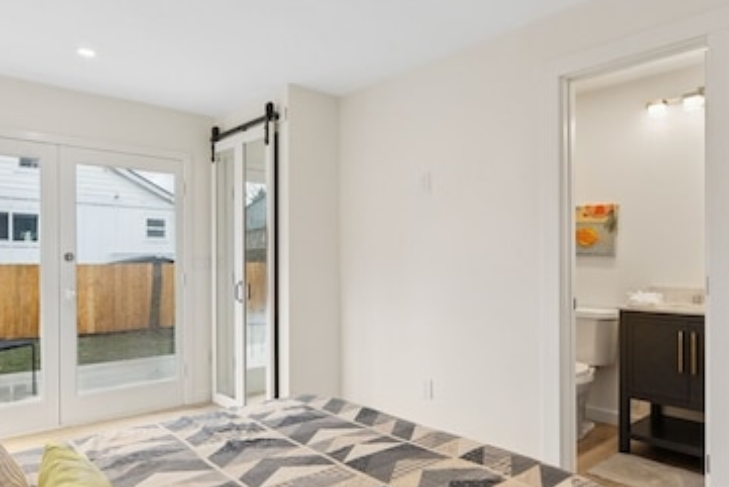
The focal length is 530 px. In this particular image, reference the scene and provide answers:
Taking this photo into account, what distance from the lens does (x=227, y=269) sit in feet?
14.6

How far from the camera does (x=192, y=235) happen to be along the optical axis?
4.44 m

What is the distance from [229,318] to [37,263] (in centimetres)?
149

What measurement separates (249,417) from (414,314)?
5.52 feet

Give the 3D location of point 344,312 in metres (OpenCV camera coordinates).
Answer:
(-0.17, 0.54, 4.06)

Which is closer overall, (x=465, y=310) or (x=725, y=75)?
(x=725, y=75)

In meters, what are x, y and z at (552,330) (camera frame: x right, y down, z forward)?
(0.96, 0.46, 2.79)

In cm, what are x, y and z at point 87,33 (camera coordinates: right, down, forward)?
(-155, -116, 295)

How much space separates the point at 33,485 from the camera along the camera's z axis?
1290 millimetres

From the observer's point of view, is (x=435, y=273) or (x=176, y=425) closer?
(x=176, y=425)

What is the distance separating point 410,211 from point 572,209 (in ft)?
3.58

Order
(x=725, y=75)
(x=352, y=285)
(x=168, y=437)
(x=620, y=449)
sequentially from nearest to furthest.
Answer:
(x=168, y=437)
(x=725, y=75)
(x=620, y=449)
(x=352, y=285)

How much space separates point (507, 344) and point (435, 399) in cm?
67

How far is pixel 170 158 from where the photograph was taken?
14.2 feet

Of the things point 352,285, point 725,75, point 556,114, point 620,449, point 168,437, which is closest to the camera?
point 168,437

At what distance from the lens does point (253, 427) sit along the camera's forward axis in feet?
6.55

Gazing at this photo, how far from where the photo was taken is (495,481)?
1.52 m

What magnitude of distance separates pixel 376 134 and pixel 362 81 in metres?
0.38

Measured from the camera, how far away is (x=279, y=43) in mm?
3175

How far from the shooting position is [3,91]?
355 centimetres

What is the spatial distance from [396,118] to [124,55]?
1.78 metres

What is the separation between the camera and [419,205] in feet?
11.8

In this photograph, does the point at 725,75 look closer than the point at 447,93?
Yes
